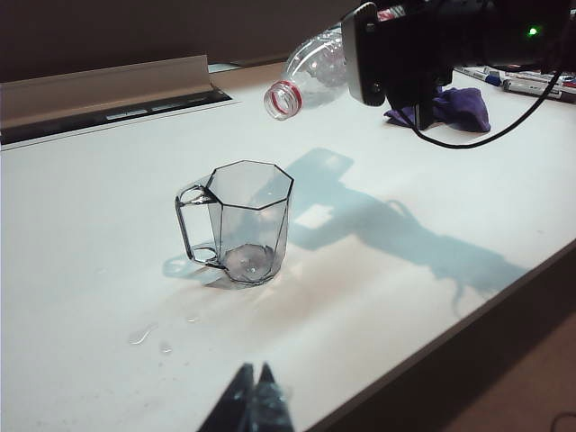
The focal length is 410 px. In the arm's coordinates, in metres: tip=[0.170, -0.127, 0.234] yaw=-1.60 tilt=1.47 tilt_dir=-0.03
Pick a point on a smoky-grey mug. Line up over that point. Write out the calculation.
Smoky-grey mug: at (243, 224)
Where the gripper would land: below the picture
Error right in the picture ≈ -0.034 m
Error up in the picture ≈ 0.231 m
Picture right, in the arm's axes = (cos(yaw), sin(yaw)) = (cos(-1.60), sin(-1.60)) = (-0.029, -1.000)
Picture up, in the arm's axes = (-sin(yaw), cos(yaw)) = (1.000, -0.029)
Move = error right × picture right + error up × picture up = -0.034 × (-0.029, -1.000) + 0.231 × (1.000, -0.029) = (0.232, 0.027) m
Target = tip + move = (0.170, -0.127) + (0.232, 0.027) = (0.402, -0.100) m
Distance to move = √(0.232² + 0.027²) = 0.234 m
Already lined up (within 0.02 m)? 0.234 ≥ 0.02, so no
